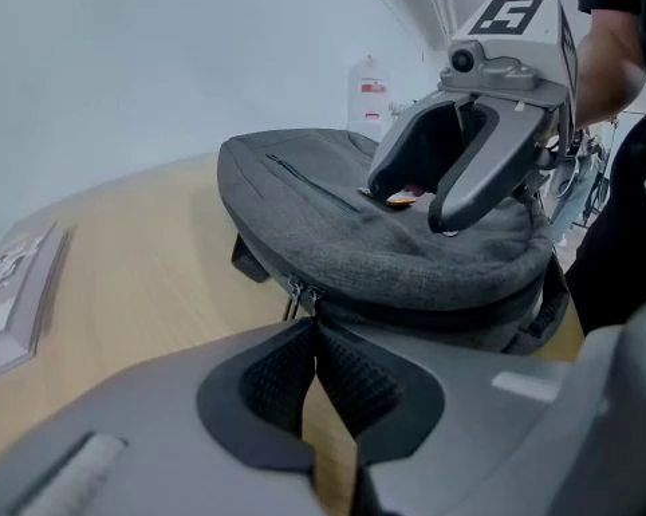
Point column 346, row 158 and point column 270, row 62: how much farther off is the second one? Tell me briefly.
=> By about 0.325 metres.
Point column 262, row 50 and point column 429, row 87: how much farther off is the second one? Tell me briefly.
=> By about 2.088 metres.
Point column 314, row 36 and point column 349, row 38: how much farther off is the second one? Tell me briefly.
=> By about 0.182 metres.
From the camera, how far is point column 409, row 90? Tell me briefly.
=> Somewhere near 1.976 metres.
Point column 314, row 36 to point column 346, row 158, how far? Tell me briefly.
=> About 1.101 metres.
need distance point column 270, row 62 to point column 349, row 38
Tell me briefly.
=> Looks like 0.788 metres.
